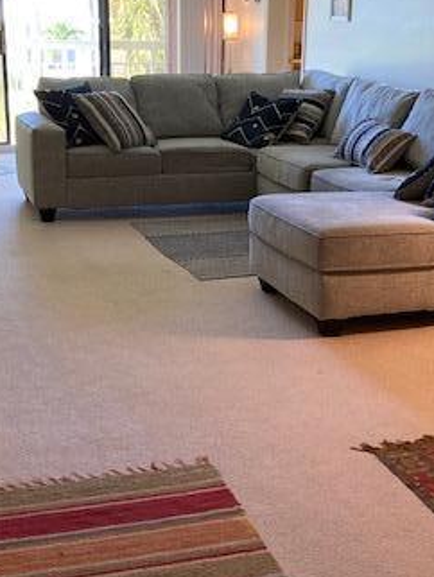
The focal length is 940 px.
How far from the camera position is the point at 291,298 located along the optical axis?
4.18 meters

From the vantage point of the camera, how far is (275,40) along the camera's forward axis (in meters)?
8.48

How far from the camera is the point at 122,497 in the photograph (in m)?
2.62

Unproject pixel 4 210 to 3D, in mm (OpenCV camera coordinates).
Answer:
(-1419, -519, 6334)

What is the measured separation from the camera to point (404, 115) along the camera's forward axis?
5605mm

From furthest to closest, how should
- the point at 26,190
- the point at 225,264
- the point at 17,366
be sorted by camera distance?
the point at 26,190
the point at 225,264
the point at 17,366

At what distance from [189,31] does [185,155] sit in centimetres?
347

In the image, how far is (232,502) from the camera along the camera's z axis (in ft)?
8.54

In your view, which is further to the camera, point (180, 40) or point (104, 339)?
point (180, 40)

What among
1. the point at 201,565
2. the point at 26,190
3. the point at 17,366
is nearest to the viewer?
the point at 201,565

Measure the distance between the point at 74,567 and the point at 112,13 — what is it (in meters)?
7.65

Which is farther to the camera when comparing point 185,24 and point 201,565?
point 185,24

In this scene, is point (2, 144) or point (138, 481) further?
point (2, 144)

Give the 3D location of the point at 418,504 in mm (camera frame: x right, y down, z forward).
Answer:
(567, 607, 2624)

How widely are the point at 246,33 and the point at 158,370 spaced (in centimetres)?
603

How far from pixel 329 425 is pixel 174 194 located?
10.7ft

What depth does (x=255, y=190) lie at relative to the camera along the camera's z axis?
6301 mm

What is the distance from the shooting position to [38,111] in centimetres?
634

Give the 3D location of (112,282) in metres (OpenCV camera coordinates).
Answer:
(-0.52, -0.03, 4.69)

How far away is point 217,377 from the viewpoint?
11.5 feet

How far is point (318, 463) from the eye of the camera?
2849 mm

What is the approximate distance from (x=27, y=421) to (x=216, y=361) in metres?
0.85

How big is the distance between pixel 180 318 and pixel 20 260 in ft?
4.33
